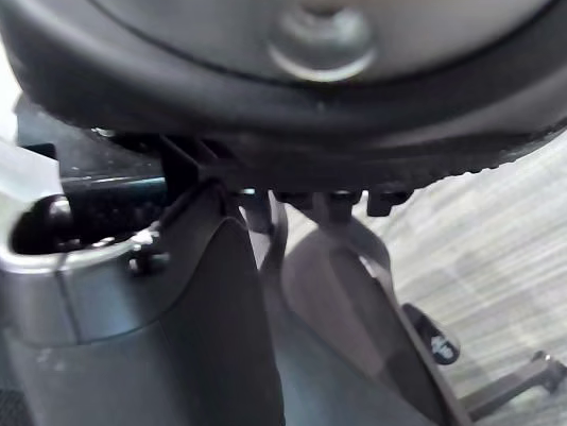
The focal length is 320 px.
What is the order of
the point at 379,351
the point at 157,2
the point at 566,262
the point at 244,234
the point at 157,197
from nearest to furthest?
the point at 157,2, the point at 157,197, the point at 244,234, the point at 379,351, the point at 566,262

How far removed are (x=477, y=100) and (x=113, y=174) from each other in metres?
0.07

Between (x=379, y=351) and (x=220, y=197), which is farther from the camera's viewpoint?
(x=379, y=351)

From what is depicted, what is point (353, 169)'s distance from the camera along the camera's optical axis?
7.2 cm

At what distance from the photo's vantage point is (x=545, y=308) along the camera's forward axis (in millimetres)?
602

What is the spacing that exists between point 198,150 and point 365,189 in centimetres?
4.5

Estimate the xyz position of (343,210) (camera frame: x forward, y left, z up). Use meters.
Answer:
(0.161, -0.030, 0.001)

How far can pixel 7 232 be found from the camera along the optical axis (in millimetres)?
66

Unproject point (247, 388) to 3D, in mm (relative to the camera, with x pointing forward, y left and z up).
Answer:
(84, 9, -47)

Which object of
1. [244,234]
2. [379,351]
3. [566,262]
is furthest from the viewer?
[566,262]

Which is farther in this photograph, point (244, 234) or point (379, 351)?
point (379, 351)

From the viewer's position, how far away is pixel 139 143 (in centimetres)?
6.7

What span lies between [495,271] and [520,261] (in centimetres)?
5.5

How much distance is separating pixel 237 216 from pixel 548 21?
0.08 metres

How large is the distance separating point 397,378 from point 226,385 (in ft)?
0.55

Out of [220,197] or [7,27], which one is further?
[220,197]

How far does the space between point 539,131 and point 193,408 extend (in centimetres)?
8.9

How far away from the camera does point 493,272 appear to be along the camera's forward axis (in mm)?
703

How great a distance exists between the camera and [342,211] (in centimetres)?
16.3

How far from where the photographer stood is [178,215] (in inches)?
2.53

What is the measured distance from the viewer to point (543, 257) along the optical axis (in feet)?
2.08

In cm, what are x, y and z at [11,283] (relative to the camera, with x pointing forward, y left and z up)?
(5.5, 4.5, -1.2)

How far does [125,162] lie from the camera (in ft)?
0.22
